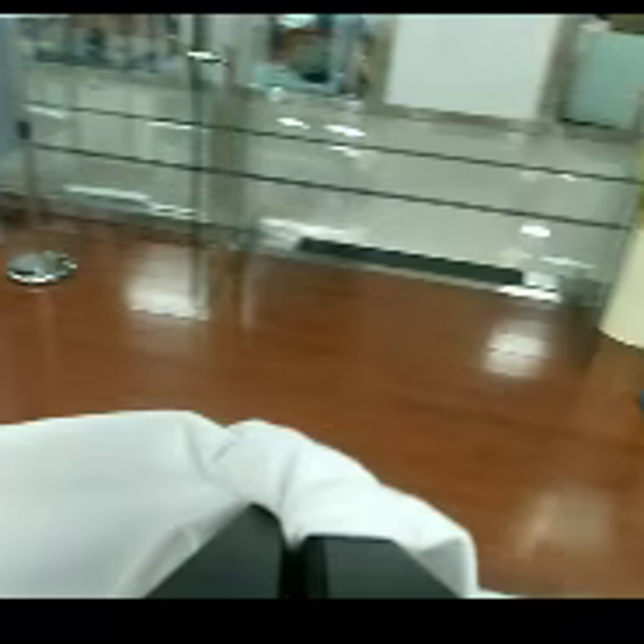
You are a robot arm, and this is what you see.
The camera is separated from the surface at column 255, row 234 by one hundred thirty-three centimetres.
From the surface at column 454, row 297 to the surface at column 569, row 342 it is nineteen centimetres.
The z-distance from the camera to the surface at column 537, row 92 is one hundred thirteen centimetres.
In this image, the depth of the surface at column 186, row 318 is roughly one hundred fourteen centimetres.
